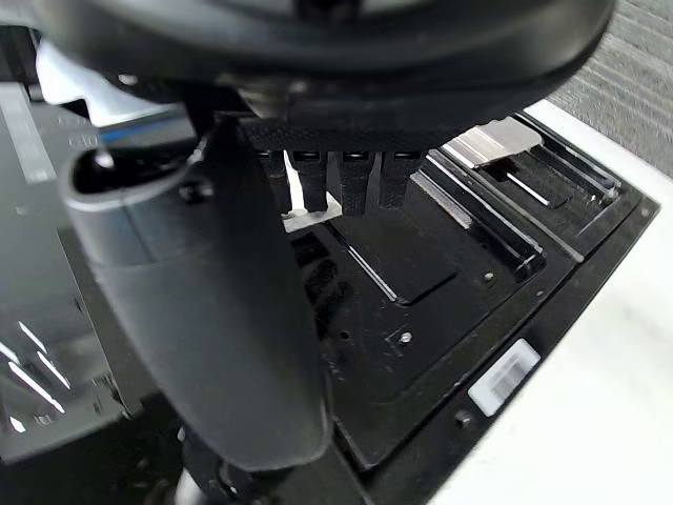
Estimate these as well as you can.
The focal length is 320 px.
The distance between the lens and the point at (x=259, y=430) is 7.0 cm.
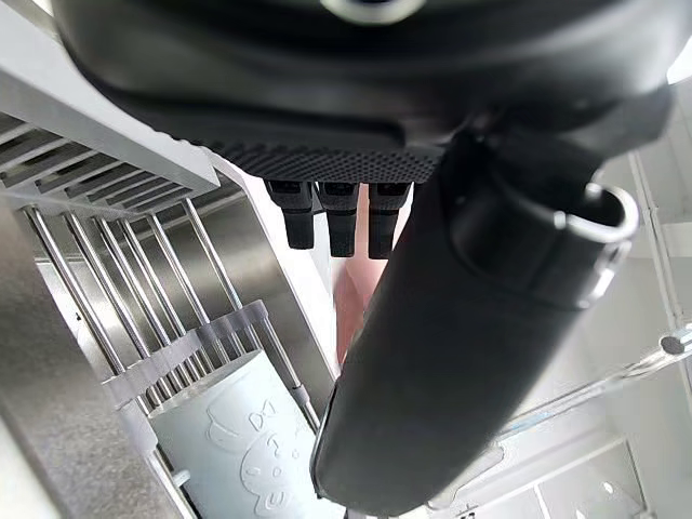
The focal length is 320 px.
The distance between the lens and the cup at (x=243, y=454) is 18.5 cm.
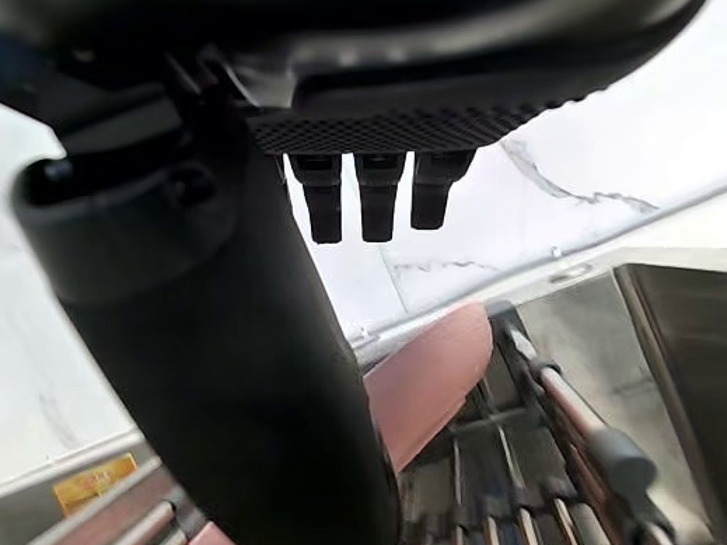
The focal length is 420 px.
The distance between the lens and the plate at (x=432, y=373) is 14.6 cm.
